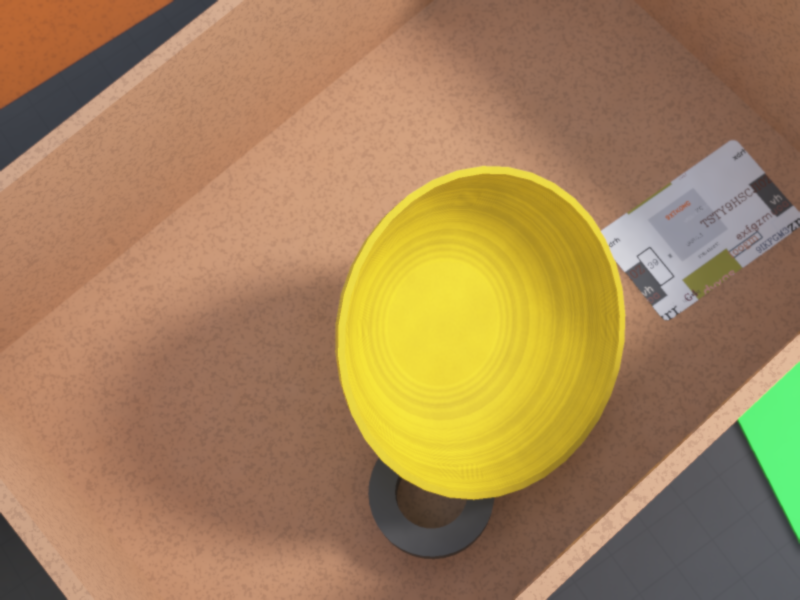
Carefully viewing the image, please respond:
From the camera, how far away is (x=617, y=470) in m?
0.533

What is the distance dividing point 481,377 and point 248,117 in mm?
166

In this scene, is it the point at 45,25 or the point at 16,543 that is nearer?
the point at 16,543

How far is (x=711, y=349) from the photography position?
0.547 m

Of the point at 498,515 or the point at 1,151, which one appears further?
the point at 1,151

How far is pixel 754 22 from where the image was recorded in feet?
1.726

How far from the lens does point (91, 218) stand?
0.524 m

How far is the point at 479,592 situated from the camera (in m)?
0.520

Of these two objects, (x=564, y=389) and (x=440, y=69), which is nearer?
(x=564, y=389)

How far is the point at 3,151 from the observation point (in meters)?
0.598

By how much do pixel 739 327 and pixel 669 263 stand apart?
0.044 metres

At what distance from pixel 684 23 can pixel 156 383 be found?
0.310 m

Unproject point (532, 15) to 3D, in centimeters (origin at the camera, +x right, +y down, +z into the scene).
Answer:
(6.8, -14.6, 59.9)

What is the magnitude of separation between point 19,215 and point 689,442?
28.0 centimetres

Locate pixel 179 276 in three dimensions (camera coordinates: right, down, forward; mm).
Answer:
(-107, -11, 568)

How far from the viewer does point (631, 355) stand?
21.55 inches

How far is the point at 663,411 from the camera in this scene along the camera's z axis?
1.770ft

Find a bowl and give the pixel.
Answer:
[480, 332]
